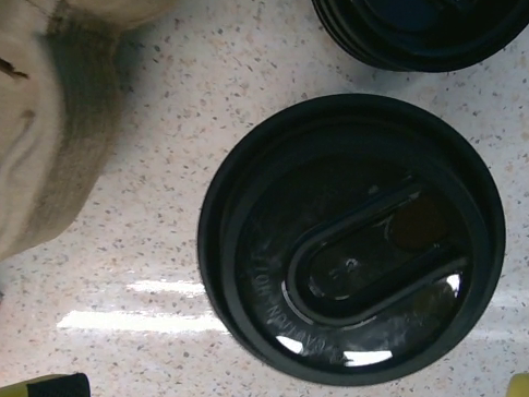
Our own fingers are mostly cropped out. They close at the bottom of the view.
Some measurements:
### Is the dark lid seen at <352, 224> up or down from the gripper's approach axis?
You'd move up.

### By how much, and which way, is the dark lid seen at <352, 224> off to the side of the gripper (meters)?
It's 0.016 m right.

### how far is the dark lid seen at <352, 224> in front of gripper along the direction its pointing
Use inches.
1.3 in or so.

